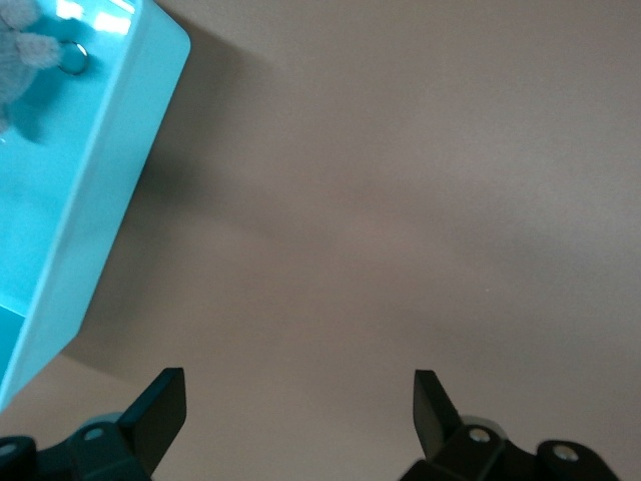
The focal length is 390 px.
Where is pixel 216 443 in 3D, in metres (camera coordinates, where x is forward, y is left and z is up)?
(0.405, 0.112, -0.209)

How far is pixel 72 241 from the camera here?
0.837 feet

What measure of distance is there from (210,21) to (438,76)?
0.576ft

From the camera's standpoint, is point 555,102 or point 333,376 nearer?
point 555,102

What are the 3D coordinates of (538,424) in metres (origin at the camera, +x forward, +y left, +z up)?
(0.386, -0.215, -0.180)

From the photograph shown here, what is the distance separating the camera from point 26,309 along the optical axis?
36.4cm

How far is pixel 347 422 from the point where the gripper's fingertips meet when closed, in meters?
0.259

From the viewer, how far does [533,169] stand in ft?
1.023

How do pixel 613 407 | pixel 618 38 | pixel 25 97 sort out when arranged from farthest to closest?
pixel 613 407
pixel 25 97
pixel 618 38

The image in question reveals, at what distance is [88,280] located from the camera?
32.1 centimetres

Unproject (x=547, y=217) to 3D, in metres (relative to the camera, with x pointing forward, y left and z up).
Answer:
(0.323, -0.187, 0.023)

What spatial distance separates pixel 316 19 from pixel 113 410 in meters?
0.414

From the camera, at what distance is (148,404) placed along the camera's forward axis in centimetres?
12.2

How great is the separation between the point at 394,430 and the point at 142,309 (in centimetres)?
27.5

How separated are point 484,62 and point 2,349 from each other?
45.9 centimetres

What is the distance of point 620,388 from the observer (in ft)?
1.216

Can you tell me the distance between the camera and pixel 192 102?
305 millimetres

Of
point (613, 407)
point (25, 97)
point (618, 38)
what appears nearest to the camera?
point (618, 38)

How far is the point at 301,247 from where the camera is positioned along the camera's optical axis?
338 millimetres

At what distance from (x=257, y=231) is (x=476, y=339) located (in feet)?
0.731

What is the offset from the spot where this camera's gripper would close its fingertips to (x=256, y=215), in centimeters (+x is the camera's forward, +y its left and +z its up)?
(16.6, 4.6, 8.7)

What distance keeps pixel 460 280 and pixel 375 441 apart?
0.632 ft

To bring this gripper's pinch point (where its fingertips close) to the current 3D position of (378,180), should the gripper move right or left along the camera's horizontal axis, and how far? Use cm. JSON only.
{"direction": "right", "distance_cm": 5.5}

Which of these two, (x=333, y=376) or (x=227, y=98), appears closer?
(x=227, y=98)

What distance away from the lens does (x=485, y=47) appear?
286 millimetres

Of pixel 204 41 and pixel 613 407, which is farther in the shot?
pixel 613 407

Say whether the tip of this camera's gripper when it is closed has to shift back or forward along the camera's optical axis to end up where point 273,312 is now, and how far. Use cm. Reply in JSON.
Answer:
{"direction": "forward", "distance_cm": 19.3}
